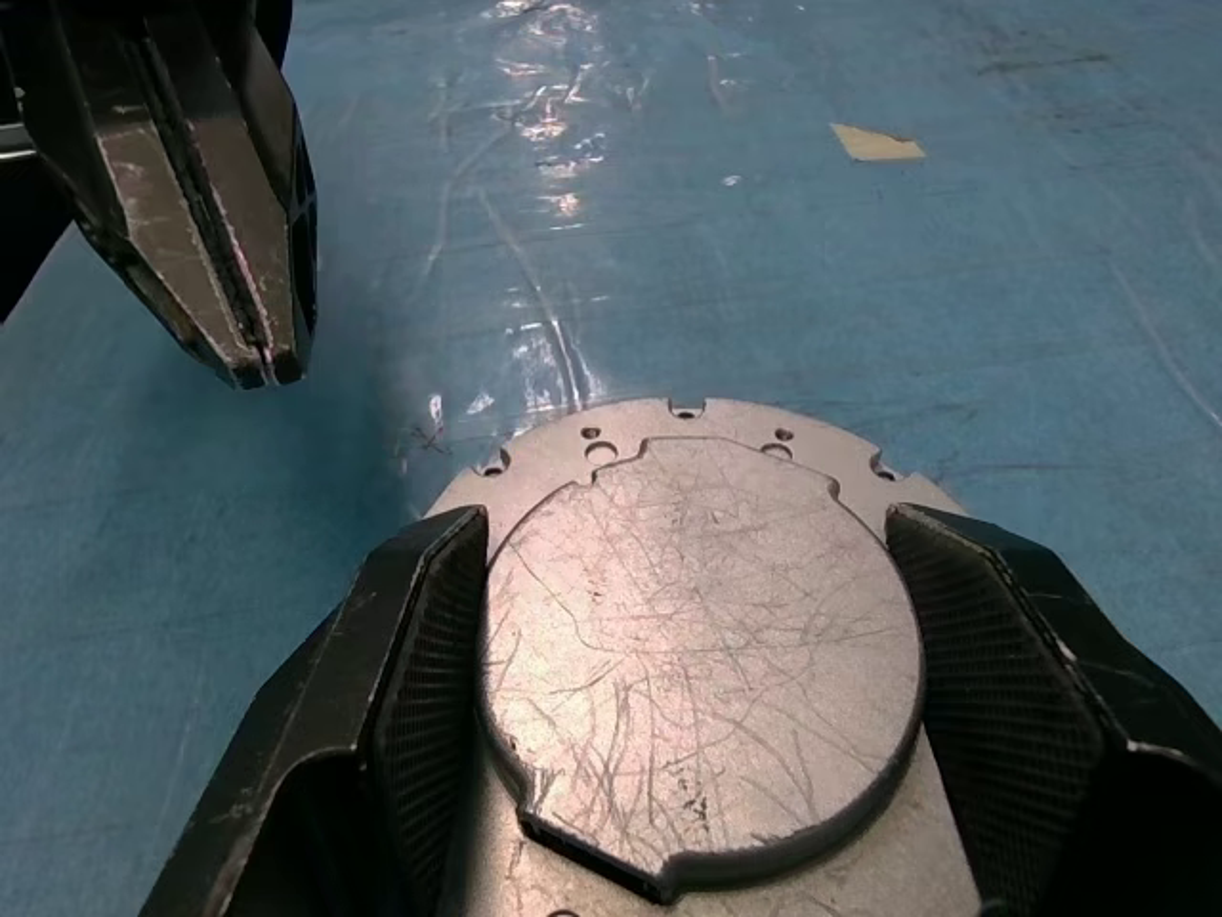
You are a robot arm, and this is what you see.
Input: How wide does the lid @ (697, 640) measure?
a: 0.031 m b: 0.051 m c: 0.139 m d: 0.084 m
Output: b
